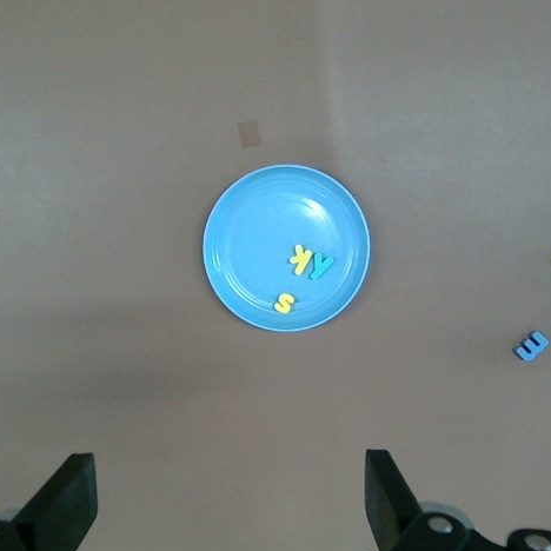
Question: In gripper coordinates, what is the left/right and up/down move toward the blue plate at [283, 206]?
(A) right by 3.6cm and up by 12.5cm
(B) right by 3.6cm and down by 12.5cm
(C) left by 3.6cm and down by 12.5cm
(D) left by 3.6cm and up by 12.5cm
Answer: (A) right by 3.6cm and up by 12.5cm

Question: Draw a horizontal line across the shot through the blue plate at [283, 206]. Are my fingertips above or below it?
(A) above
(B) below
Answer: (B) below

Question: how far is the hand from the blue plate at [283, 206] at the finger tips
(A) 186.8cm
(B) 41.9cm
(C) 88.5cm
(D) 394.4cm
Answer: (B) 41.9cm

